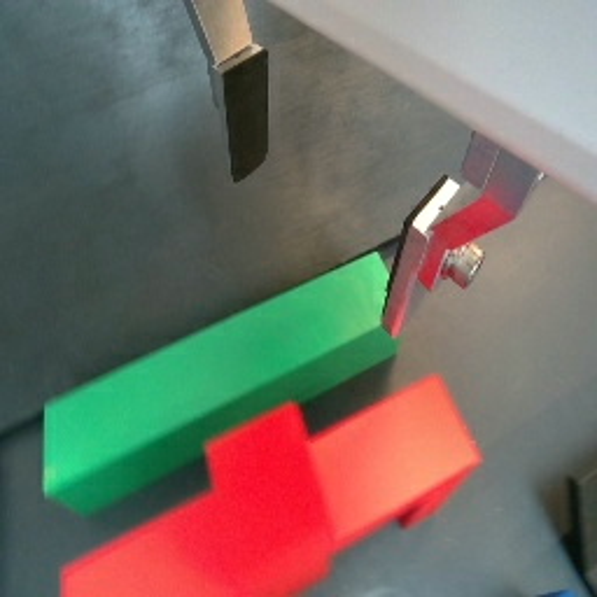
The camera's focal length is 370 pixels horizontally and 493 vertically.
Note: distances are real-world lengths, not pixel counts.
* **straight-line distance point x=551, y=311 to point x=57, y=409:** 30.7 cm
* **point x=397, y=276 camera distance:** 12.4 cm
* **point x=201, y=346 camera range:** 20.5 cm
* **depth reading for point x=243, y=399:** 19.4 cm
* **camera range to point x=551, y=311:** 24.4 cm
* **point x=57, y=409 range from camera:** 19.2 cm
